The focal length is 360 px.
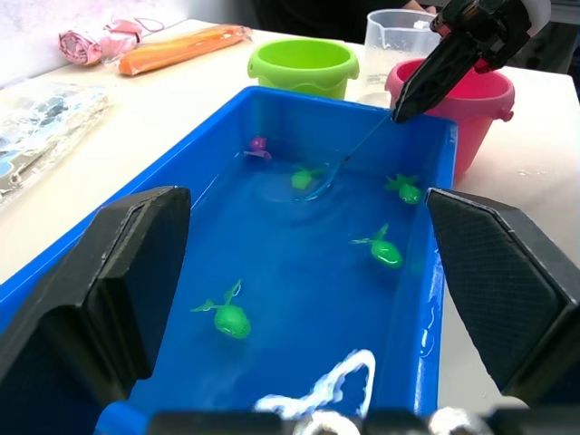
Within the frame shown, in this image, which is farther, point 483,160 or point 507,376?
point 483,160

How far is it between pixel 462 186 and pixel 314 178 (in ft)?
0.453

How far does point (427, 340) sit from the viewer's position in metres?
0.151

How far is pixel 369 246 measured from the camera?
10.58 inches

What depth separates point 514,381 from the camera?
0.065 metres

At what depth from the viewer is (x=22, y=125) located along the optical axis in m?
0.421

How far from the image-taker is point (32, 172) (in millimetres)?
369

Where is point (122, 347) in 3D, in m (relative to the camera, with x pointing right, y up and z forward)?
(-0.030, -0.024, 0.064)

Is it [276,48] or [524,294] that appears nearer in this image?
[524,294]

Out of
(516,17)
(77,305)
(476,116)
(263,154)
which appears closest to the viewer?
(77,305)

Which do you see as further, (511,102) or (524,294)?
(511,102)

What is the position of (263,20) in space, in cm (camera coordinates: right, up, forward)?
(-7.3, 53.8, 97.8)

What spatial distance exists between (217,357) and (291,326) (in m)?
0.047

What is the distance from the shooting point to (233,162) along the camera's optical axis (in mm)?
354

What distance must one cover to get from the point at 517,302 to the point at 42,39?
0.753 m

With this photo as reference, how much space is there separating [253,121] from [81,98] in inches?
9.96

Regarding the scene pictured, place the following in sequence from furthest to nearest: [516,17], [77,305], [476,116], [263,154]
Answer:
[263,154], [476,116], [516,17], [77,305]

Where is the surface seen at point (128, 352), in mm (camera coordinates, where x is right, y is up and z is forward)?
(-30, -25, 66)

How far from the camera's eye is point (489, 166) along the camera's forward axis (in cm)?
36.7

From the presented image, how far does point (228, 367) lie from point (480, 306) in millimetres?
160

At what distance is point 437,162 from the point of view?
0.280 m

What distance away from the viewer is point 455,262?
0.084 meters

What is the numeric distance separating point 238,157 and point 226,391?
230 mm
